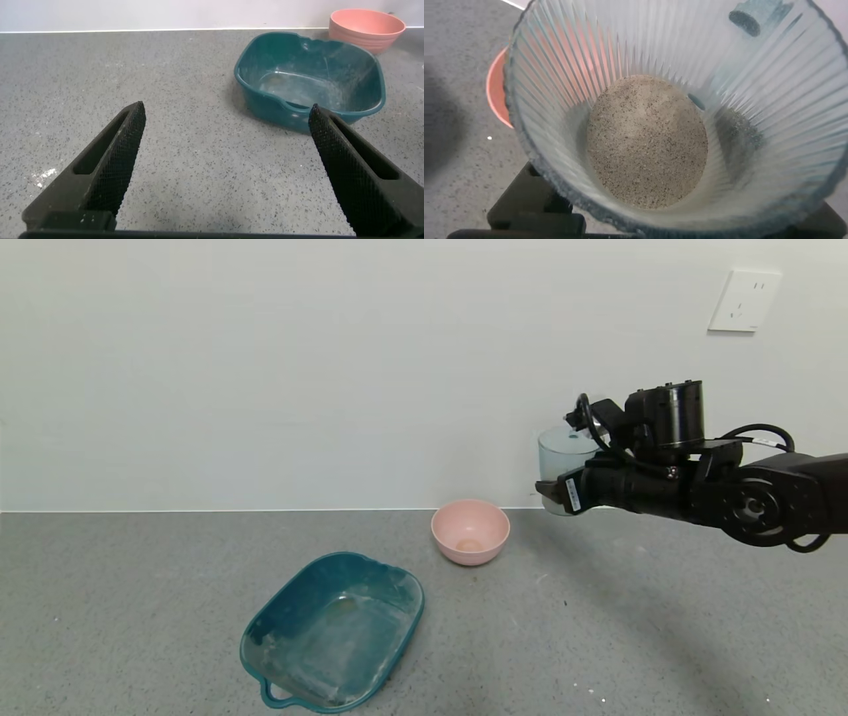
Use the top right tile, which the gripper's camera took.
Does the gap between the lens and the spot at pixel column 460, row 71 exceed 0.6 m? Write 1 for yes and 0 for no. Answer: 0
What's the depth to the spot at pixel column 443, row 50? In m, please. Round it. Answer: ~0.34 m
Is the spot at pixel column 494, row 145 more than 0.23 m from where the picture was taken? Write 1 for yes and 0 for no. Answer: 1
